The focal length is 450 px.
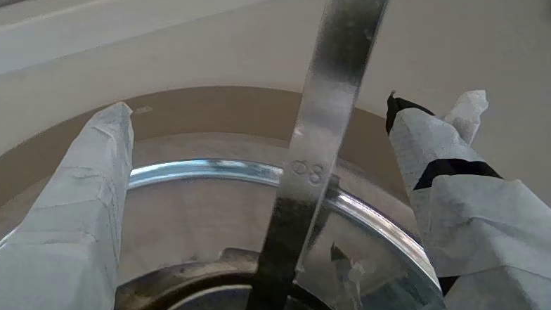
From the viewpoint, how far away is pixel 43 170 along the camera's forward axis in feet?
0.635

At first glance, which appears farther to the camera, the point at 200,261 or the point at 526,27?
the point at 526,27

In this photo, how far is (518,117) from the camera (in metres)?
0.215

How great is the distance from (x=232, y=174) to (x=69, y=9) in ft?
0.379

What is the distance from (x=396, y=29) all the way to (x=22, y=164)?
0.194 meters

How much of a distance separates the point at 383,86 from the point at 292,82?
4.3 centimetres

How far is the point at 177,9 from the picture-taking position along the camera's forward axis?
0.747 feet

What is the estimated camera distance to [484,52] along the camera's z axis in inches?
9.09

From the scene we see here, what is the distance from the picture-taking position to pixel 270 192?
19.1 centimetres

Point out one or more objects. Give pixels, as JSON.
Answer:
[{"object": "handle", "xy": [338, 76]}]

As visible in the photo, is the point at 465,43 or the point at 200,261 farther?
the point at 465,43

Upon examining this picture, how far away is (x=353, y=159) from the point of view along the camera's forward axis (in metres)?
0.199

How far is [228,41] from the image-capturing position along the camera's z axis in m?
0.229

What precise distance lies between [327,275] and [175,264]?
2.36 inches

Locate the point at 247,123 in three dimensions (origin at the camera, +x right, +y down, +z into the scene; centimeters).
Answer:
(-1.3, -1.4, 20.2)

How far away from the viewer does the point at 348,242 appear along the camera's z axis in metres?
0.187

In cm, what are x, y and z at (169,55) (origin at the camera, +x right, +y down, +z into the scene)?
(-5.4, -5.1, 22.5)
